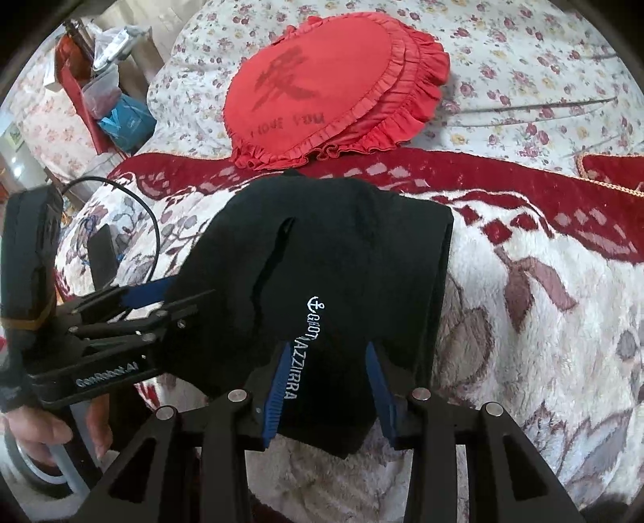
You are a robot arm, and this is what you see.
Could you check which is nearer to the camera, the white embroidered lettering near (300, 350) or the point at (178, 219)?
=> That's the white embroidered lettering near (300, 350).
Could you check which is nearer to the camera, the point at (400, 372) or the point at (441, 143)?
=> That's the point at (400, 372).
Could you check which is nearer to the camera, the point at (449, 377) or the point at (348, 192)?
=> That's the point at (449, 377).
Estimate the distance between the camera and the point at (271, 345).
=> That's 0.140 m.
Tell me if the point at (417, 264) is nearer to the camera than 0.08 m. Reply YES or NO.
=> NO
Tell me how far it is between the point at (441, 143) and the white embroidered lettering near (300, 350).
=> Around 0.394 m.
